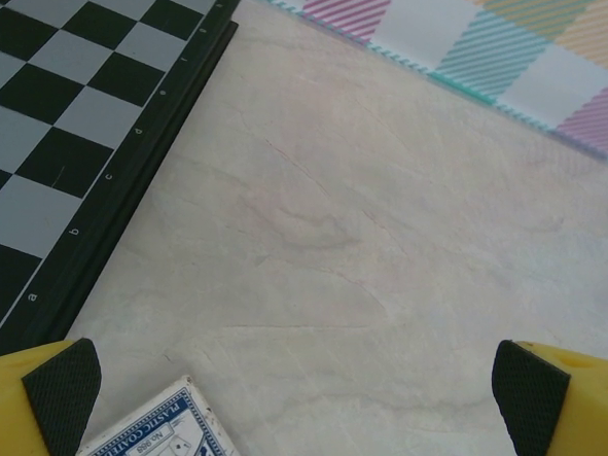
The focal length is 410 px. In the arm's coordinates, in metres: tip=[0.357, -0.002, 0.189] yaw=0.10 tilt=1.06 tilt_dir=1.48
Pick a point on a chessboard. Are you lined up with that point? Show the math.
Chessboard: at (94, 55)
Going straight down, the gripper lands at: (203, 424)
Error right in the image ≈ -0.107 m
Error up in the image ≈ 0.228 m
Image right, in the arm's axes = (cos(yaw), sin(yaw)) = (cos(0.10), sin(0.10)) = (0.995, 0.100)
Image up, in the arm's axes = (-sin(yaw), cos(yaw)) = (-0.100, 0.995)
Move = error right × image right + error up × image up = -0.107 × (0.995, 0.100) + 0.228 × (-0.100, 0.995) = (-0.129, 0.216) m
New position = tip + move = (0.357, -0.002) + (-0.129, 0.216) = (0.228, 0.214) m
Distance to move = √((-0.129)² + 0.216²) = 0.252 m
Lined up (within 0.02 m)? 0.252 ≥ 0.02, so no
